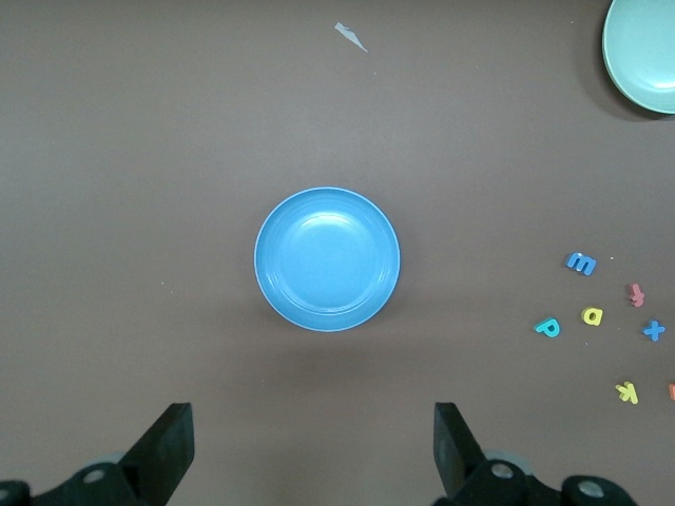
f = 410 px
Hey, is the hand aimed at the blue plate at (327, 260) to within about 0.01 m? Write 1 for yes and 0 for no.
0
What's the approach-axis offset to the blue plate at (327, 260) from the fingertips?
0.414 m
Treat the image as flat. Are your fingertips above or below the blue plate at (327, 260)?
below
